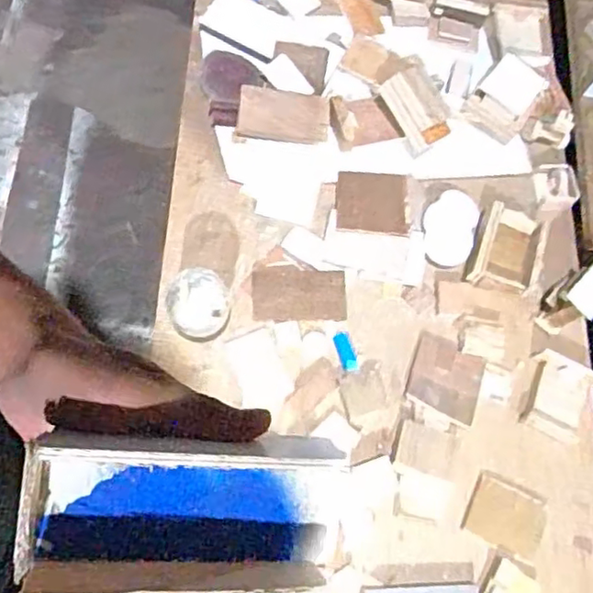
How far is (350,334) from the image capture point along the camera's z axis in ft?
2.366

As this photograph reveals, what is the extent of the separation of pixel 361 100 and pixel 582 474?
0.523 m

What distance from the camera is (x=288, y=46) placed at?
0.803 meters

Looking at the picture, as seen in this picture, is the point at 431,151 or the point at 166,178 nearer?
the point at 431,151

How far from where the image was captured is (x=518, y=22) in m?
0.900

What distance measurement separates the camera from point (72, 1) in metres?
1.794

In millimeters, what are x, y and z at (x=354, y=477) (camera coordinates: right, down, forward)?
(62, 192, 660)

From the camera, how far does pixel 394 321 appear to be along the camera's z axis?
0.736m

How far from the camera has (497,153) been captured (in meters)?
0.828

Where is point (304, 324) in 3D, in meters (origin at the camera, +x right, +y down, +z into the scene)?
(0.009, 0.032, 0.719)

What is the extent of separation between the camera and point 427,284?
0.755 m

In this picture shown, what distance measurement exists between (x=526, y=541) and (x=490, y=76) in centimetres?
55.2

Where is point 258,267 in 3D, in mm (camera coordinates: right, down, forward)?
(-45, -34, 738)

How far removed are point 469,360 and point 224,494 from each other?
505 mm

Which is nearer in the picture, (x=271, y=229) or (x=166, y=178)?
(x=271, y=229)

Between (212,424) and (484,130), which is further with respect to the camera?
(484,130)

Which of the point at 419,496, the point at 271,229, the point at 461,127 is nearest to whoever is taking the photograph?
the point at 419,496

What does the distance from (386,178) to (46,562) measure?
0.615 m

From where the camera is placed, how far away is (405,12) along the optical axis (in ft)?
2.887

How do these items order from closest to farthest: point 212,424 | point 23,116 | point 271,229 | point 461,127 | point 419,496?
point 212,424 → point 419,496 → point 271,229 → point 461,127 → point 23,116

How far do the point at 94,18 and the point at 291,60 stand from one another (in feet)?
4.113

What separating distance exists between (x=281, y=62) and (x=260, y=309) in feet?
1.069

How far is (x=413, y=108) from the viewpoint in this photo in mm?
744
